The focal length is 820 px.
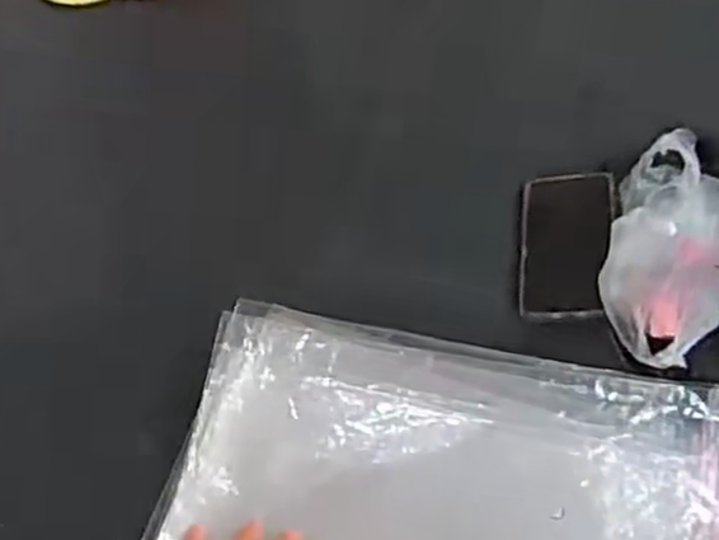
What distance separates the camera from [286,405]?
0.605 m

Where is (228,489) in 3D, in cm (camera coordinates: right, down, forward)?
(-9.6, 16.1, 57.6)

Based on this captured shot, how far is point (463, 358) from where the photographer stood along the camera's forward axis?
639mm

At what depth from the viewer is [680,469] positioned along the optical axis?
58.0 cm

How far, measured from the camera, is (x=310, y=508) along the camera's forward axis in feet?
1.873

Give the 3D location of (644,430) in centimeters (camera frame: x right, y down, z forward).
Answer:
(20.5, 11.9, 59.9)

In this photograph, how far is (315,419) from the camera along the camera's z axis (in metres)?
0.600

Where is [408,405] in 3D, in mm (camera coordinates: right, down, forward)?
(36, 104, 610)

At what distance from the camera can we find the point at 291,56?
1.089m

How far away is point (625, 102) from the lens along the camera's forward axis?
90.6 centimetres

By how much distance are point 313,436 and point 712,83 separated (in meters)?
0.599

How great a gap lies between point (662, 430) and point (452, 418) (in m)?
0.149

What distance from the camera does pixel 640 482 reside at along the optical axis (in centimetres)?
57.3

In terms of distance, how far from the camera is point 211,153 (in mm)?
1075
